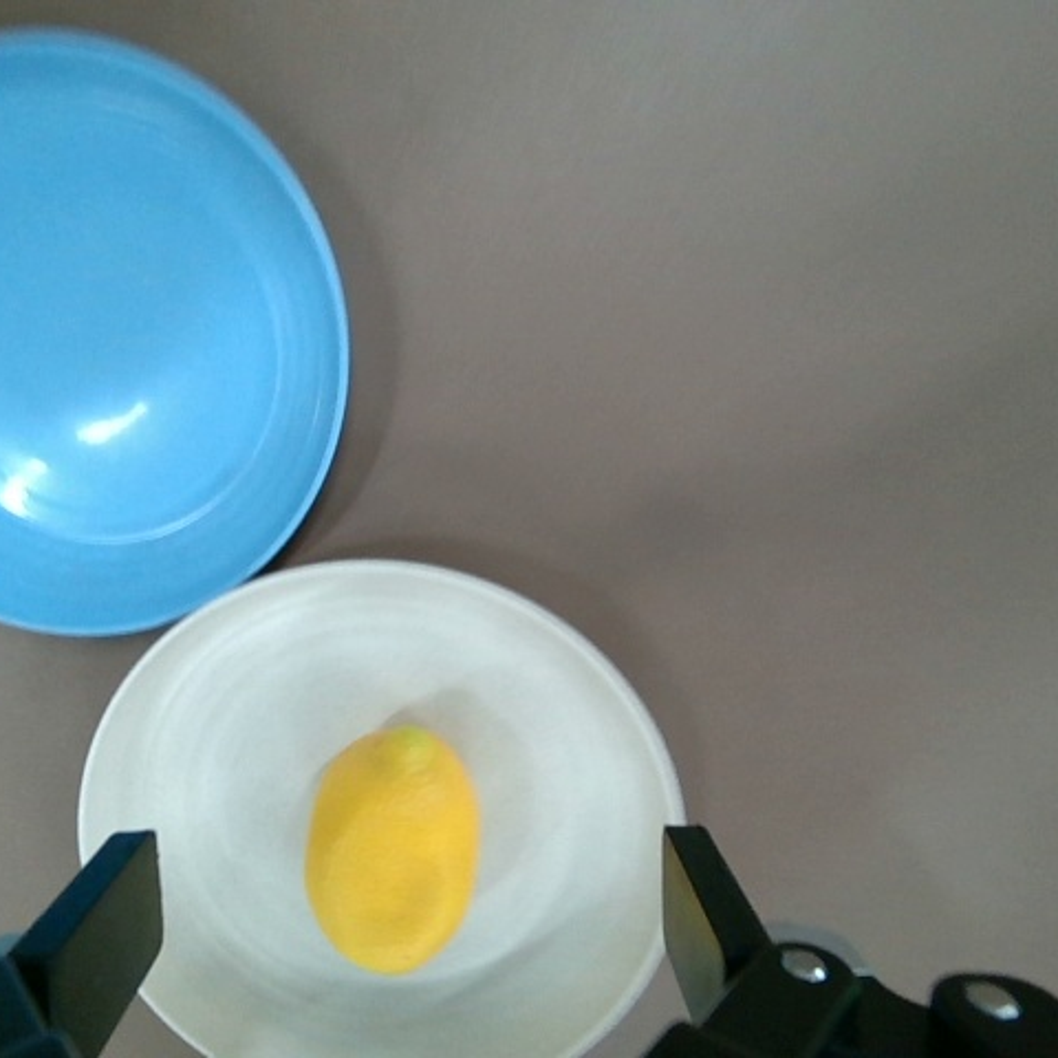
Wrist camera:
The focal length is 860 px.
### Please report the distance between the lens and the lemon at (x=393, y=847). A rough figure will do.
11 inches

